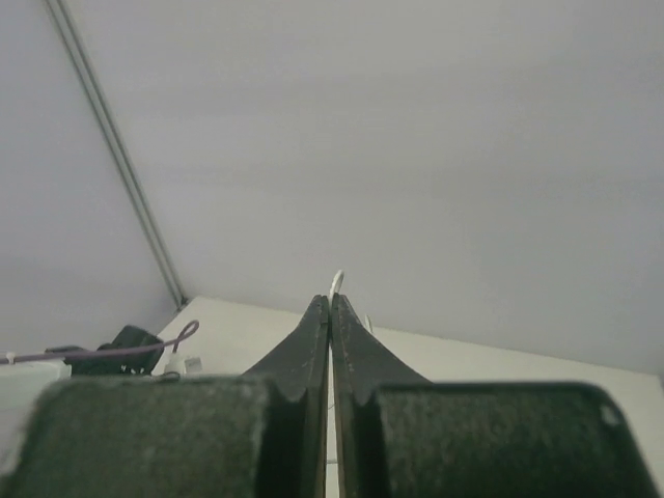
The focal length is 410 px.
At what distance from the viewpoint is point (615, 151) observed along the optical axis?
590mm

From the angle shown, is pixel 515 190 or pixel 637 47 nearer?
pixel 637 47

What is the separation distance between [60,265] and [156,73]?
459mm

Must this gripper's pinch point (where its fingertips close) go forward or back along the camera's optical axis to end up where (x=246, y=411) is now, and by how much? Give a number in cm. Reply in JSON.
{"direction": "back", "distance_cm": 11.7}

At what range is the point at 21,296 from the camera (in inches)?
31.81

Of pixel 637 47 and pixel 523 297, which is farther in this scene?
pixel 523 297

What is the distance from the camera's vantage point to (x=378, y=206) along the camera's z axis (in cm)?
79.2

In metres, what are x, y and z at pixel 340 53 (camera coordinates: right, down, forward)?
(0.012, -0.329, 0.660)

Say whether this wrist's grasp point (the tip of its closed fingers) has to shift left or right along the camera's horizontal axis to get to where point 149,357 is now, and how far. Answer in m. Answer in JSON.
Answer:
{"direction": "left", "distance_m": 0.293}

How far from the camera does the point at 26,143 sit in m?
0.782

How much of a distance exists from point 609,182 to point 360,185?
40.7 centimetres

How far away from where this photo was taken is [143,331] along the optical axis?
0.655 meters

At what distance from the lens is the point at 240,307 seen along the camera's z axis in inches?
43.44

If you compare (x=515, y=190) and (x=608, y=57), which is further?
(x=515, y=190)

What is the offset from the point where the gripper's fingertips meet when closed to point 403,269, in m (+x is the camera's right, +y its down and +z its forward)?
(0.148, 0.013, 0.702)

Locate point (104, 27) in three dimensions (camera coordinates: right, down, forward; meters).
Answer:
(-0.459, -0.455, 0.803)

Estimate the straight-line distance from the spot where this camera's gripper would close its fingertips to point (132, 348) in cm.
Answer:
58.3

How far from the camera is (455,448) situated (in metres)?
0.030

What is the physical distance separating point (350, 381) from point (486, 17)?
633mm

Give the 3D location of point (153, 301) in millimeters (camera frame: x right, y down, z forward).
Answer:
(-503, 131, 1125)

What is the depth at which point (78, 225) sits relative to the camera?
0.899 m

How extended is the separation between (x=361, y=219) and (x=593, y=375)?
1.782 ft

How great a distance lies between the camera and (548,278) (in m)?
0.738

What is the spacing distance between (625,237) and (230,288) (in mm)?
889

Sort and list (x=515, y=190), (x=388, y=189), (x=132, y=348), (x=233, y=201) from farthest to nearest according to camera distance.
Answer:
(x=233, y=201) → (x=388, y=189) → (x=515, y=190) → (x=132, y=348)

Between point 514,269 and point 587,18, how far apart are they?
1.338ft

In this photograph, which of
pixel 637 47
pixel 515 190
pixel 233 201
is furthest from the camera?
pixel 233 201
